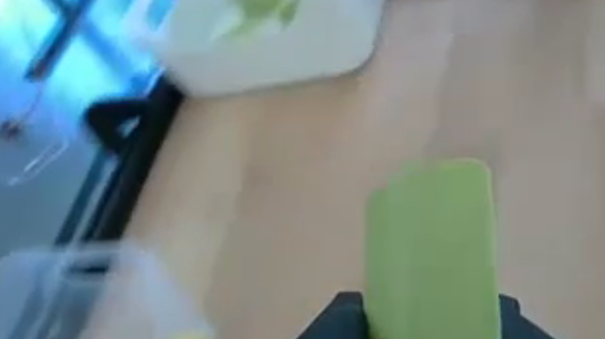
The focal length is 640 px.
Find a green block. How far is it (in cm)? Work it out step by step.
Pixel: (432, 312)
Edge pixels: (367, 276), (495, 270)
Apparent size = sqrt((495 - 367)^2 + (276 - 270)^2) = 128 px
Physical size: about 2.0 cm
Distance from the camera = focal length * physical size / apparent size = 640 * 2.0 / 128 = 10.0 cm
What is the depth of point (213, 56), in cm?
52.0
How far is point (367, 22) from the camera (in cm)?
48.7
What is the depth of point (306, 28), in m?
0.48
